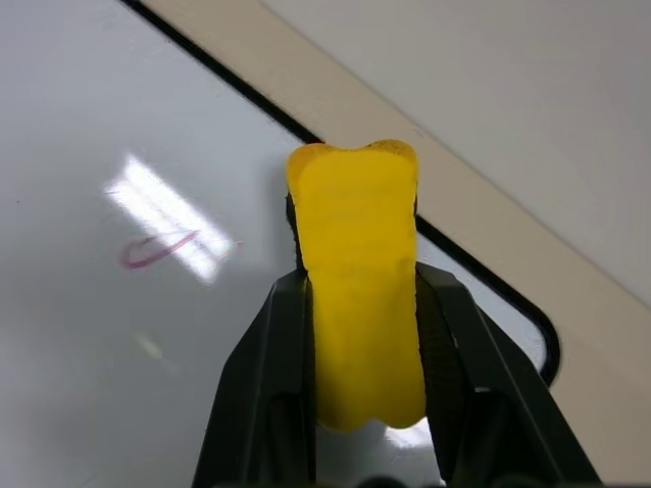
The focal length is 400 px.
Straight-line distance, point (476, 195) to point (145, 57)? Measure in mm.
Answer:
approx. 115 millimeters
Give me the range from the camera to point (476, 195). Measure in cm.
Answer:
approx. 13.7 centimeters
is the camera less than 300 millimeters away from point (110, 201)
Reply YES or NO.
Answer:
YES
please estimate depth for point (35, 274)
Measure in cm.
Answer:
approx. 10.9 centimeters
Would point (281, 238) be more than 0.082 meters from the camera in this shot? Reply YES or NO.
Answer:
YES
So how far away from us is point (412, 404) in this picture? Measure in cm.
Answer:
approx. 8.5 centimeters
